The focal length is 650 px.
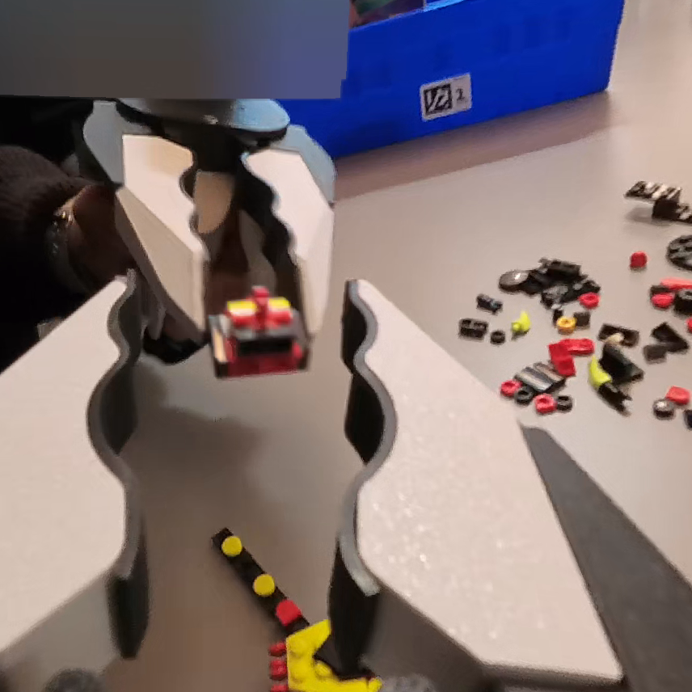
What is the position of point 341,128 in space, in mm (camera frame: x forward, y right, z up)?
(558, -10, 184)

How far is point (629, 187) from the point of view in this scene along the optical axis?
446 mm

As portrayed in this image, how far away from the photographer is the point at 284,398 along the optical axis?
13.34 inches

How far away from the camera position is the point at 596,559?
0.08 m

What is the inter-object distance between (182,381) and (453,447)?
0.29 metres

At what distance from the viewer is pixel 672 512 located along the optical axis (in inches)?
10.18

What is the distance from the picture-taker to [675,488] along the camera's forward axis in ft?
0.88

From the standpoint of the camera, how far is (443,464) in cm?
8.8

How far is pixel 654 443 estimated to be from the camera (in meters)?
0.28

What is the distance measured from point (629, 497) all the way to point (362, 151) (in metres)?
0.39

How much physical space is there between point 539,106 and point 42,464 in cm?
57.4

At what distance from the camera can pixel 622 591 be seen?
0.07 meters

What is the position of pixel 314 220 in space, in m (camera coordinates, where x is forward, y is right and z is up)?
(0.217, -0.013, 0.042)

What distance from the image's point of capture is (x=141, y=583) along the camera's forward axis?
73 millimetres

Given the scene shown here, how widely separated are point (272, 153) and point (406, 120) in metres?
0.34

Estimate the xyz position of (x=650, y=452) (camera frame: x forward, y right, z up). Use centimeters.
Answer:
(28.1, 11.6, -4.2)
